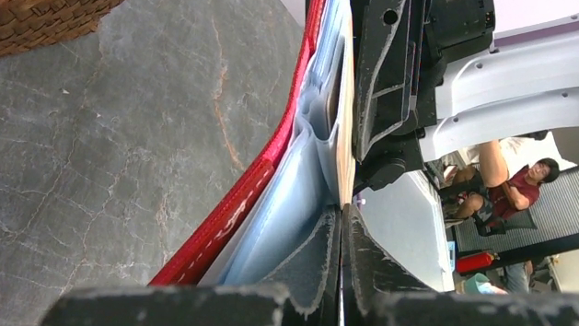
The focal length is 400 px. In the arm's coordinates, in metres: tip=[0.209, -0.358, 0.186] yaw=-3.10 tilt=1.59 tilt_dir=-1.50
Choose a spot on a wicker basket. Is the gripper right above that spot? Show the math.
Wicker basket: pixel (8, 20)
Going straight down, the gripper lands at: (82, 313)
Offset right in the picture ≈ -0.113 m
Offset up in the picture ≈ 0.086 m
Picture right, in the arm's axes = (cos(yaw), sin(yaw)) = (cos(-3.10), sin(-3.10)) = (-0.999, -0.042)
Picture up, in the arm's axes = (-sin(yaw), cos(yaw)) = (0.042, -0.999)
Move = offset right × picture right + offset up × picture up = -0.113 × (-0.999, -0.042) + 0.086 × (0.042, -0.999) = (0.116, -0.081) m
Goal = tip + move = (0.209, -0.358) + (0.116, -0.081) = (0.325, -0.439) m
Distance to move = √(0.116² + (-0.081)²) = 0.141 m
Lined up (within 0.02 m)? 0.141 ≥ 0.02, so no
